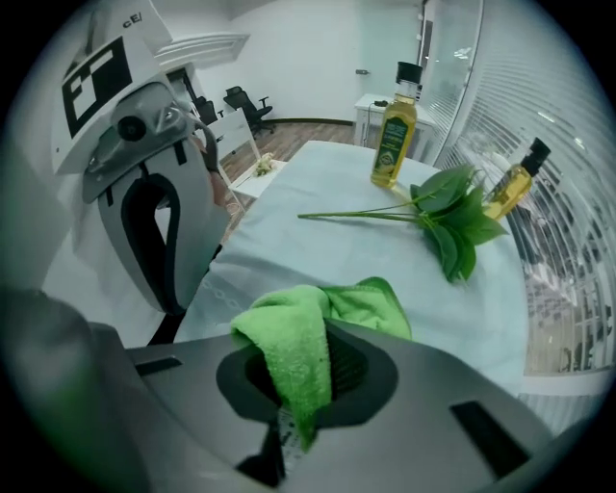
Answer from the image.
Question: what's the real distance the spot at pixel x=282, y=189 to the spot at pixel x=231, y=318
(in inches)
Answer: 9.3 inches.

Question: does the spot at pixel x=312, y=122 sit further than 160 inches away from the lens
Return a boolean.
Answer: False

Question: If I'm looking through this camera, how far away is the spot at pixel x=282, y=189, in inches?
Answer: 10.7 inches.

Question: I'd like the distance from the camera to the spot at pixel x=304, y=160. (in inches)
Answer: 12.6 inches.

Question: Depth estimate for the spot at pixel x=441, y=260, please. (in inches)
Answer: 6.9 inches.

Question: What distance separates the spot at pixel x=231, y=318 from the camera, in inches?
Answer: 6.3 inches.

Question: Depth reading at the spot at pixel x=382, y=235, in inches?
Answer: 8.1 inches.

